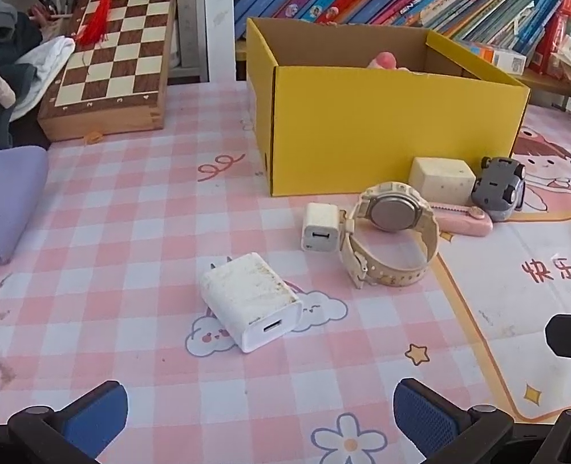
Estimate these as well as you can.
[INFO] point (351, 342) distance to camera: 255 mm
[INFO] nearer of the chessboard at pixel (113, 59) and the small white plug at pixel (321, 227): the small white plug
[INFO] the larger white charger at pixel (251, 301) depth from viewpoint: 243 mm
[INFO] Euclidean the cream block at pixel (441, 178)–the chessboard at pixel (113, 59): 396 mm
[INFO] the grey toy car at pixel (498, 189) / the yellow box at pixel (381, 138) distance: 114 mm
